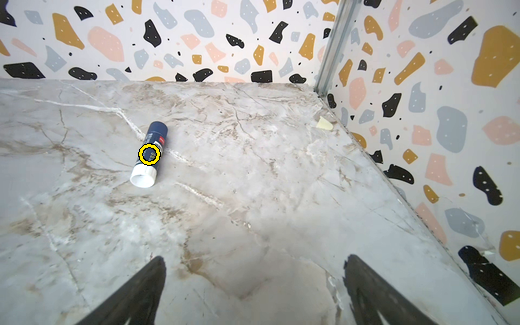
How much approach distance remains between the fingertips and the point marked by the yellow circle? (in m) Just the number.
0.146
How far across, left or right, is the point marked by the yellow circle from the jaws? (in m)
0.130 to the left
